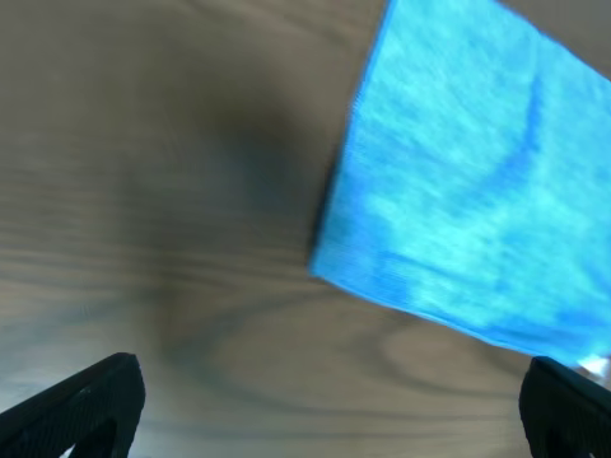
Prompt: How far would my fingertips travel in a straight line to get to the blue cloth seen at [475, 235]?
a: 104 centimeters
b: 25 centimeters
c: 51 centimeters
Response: b

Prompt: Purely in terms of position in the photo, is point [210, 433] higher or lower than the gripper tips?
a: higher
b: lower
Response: b

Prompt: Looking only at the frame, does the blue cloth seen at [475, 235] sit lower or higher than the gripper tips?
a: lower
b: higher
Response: b

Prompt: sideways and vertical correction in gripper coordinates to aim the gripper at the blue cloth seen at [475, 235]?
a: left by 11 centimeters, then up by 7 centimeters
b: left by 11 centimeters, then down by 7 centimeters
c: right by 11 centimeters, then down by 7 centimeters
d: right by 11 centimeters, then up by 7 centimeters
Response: c

